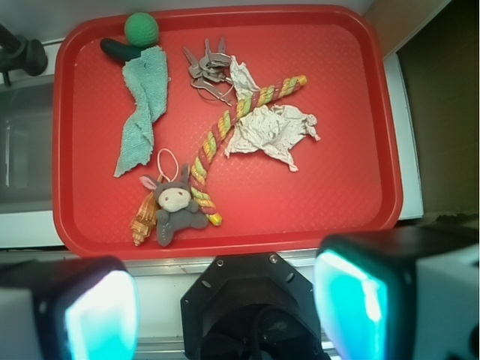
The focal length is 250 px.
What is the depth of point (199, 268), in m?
0.28
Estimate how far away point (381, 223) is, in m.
0.28
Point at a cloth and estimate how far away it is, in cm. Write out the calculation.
Pixel: (142, 112)
Endpoints: (138, 164), (147, 48)
Span in the image = sqrt((147 - 138)**2 + (164 - 48)**2) = 116 px
Real span ~ 14.1 cm
Depth = focal length * real span / span in the image = 250 * 14.1 / 116 = 30.4 cm
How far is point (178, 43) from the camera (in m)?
0.31
